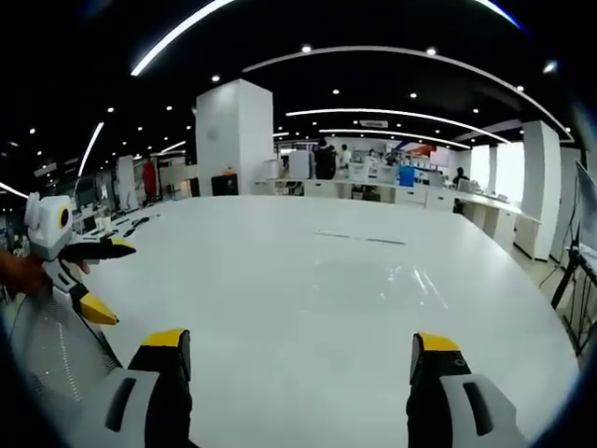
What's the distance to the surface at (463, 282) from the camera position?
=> 0.317 m
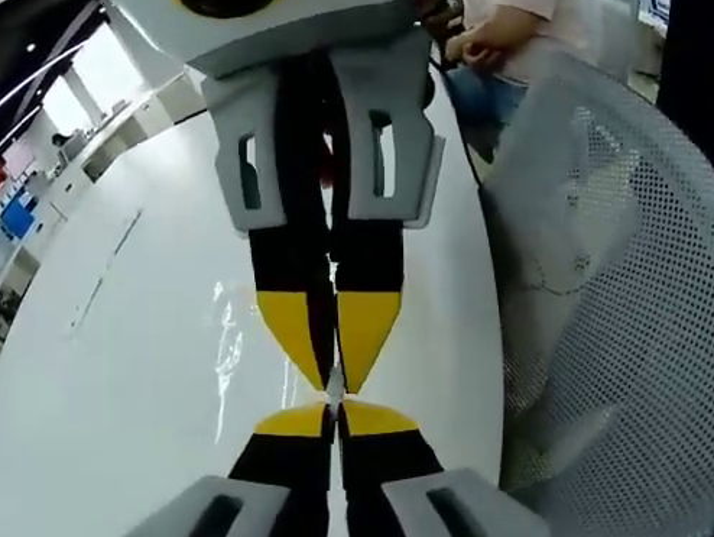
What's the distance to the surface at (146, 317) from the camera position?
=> 0.315 m
